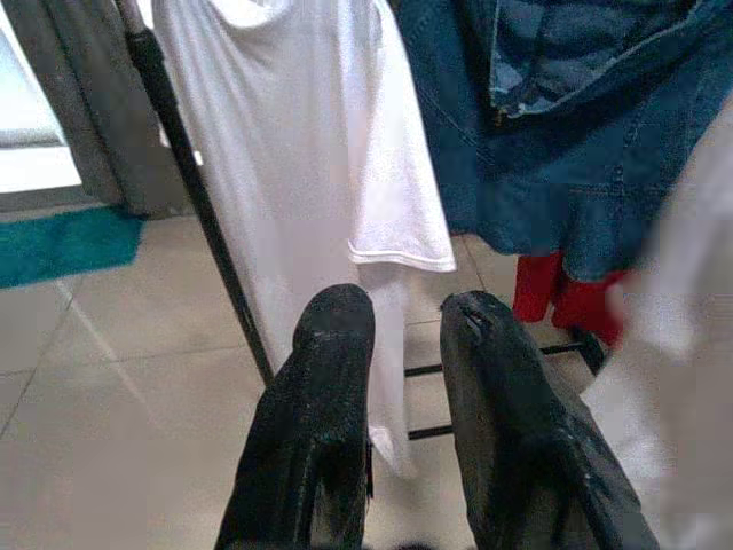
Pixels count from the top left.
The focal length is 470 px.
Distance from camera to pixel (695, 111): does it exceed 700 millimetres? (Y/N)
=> N
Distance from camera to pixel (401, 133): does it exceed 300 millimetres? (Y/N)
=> Y
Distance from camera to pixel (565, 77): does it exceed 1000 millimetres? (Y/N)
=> N
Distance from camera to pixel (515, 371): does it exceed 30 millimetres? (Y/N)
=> Y
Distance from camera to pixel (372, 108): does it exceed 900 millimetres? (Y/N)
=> N
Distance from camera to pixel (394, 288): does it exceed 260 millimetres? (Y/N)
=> Y
